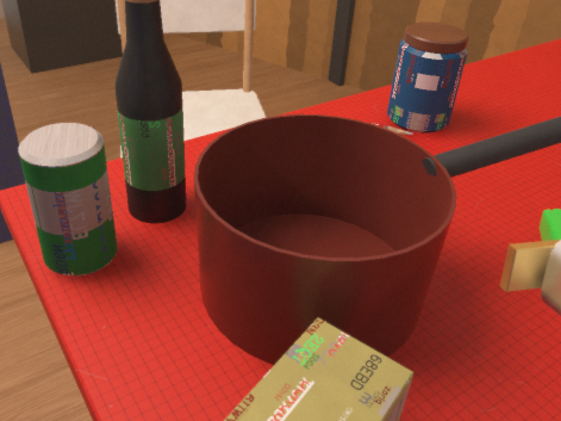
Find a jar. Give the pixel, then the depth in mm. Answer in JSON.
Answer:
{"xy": [427, 76], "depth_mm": 693}

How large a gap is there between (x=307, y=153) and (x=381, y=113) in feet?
0.92

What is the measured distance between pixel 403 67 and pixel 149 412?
0.51 meters

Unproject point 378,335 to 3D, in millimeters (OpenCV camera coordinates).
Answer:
(71, 90, 419)

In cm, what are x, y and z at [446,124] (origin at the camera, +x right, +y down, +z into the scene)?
(21.6, -11.3, 74.6)

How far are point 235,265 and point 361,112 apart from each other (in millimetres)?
448

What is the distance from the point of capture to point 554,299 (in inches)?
10.63

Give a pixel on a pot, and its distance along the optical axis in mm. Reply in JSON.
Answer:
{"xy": [335, 214], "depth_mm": 574}

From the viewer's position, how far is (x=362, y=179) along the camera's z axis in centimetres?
54.0

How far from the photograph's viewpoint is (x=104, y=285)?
19.13 inches

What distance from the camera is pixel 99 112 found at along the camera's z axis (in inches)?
103.90

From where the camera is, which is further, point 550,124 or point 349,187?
point 349,187

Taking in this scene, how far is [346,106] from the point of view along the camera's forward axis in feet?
2.60

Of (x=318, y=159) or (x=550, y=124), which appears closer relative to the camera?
(x=550, y=124)

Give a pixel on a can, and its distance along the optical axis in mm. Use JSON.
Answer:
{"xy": [69, 197], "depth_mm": 438}

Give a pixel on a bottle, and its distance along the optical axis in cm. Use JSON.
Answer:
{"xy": [150, 107], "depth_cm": 48.2}

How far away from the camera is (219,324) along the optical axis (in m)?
0.45

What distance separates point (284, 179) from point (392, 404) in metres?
0.28

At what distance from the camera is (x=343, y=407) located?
315 mm

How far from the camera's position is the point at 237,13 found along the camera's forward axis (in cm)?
170.1
